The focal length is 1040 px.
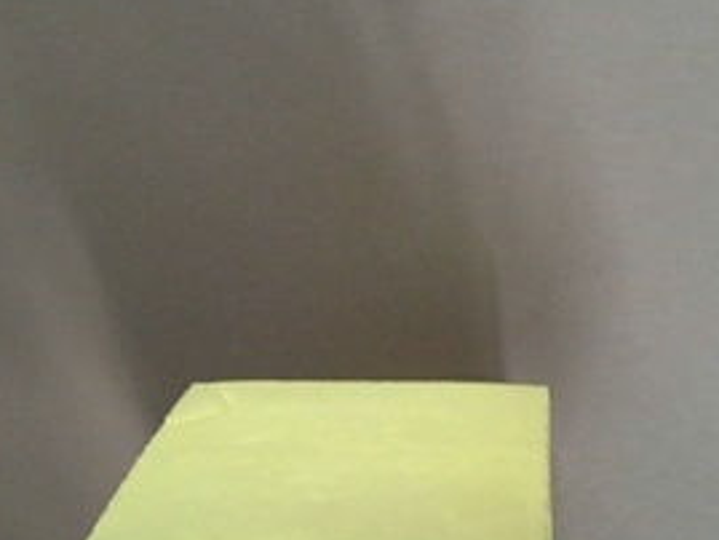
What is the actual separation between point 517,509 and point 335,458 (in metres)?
0.03

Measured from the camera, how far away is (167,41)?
209mm

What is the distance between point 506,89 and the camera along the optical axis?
19.4cm

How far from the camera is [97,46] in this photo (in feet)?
0.70

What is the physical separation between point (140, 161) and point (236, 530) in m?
0.10

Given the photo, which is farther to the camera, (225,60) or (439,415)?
(225,60)

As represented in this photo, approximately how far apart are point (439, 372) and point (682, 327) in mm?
48

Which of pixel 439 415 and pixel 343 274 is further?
pixel 343 274

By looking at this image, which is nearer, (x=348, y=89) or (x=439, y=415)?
(x=439, y=415)

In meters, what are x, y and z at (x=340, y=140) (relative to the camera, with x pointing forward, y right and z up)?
(0.204, -0.003, 0.025)

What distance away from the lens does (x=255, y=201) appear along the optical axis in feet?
0.69

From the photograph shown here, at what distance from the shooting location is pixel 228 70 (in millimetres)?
207

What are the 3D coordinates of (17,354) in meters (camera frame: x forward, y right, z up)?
(0.230, -0.075, -0.019)

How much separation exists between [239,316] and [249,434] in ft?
0.19

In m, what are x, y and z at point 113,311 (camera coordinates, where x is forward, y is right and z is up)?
(0.223, -0.052, -0.009)

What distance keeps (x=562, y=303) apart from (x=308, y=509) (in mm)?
81

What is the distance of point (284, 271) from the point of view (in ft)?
0.69

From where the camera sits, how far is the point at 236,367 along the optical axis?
0.716ft

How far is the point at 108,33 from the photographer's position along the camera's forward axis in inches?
8.32

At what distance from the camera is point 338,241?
0.682 ft
